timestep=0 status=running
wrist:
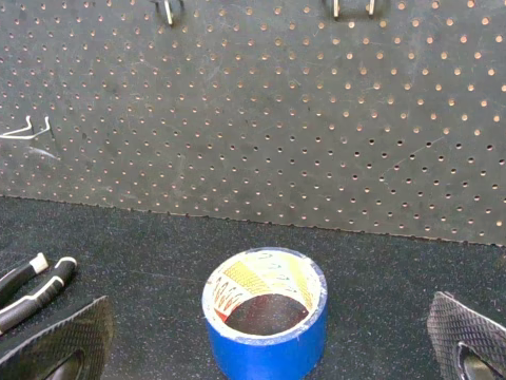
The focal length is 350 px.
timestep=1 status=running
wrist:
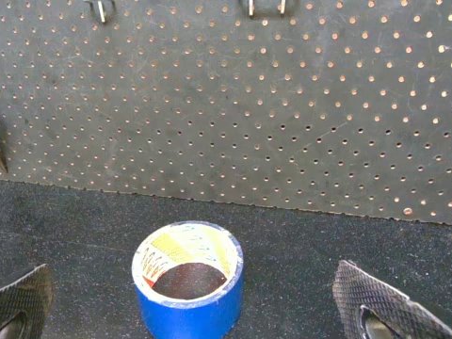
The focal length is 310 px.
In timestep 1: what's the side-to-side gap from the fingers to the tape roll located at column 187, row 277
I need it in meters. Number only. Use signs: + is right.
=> -0.008
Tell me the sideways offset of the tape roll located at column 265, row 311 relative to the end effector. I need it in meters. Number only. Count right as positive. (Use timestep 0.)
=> -0.008
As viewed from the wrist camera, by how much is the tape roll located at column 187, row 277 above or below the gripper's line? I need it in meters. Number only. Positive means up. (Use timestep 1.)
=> -0.152
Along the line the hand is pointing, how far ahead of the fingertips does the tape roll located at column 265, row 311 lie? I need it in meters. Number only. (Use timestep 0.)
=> 0.136
